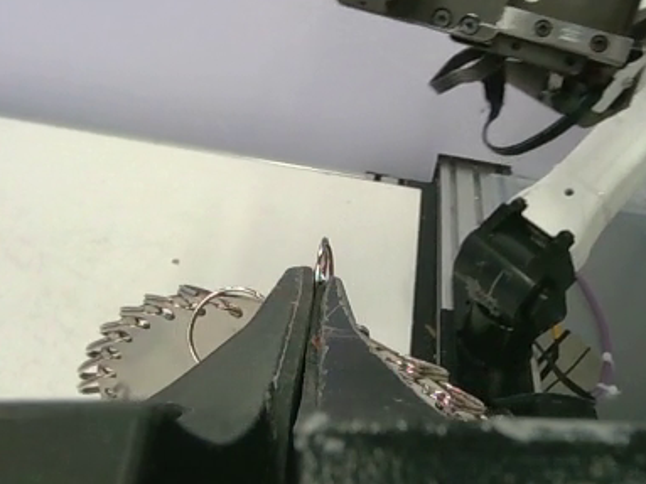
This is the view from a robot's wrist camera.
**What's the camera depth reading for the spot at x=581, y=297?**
682 mm

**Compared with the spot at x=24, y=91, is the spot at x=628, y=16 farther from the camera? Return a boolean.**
false

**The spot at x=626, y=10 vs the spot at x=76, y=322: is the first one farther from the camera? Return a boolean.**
false

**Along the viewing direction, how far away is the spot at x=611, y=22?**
220 mm

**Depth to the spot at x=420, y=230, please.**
740 mm

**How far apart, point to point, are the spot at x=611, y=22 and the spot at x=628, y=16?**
6 mm

